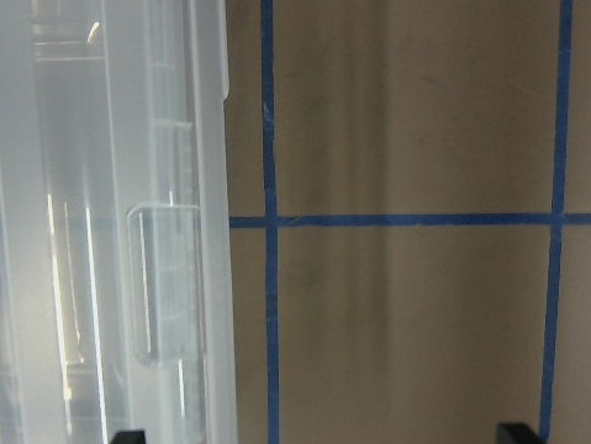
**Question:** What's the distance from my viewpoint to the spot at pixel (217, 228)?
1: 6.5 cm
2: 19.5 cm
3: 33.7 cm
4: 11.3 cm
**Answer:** 3

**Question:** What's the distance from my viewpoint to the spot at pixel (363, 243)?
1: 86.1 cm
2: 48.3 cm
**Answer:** 2

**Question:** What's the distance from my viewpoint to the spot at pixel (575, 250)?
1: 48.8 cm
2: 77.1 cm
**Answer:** 1

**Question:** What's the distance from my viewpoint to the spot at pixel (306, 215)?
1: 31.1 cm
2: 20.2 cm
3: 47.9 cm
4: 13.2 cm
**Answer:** 3

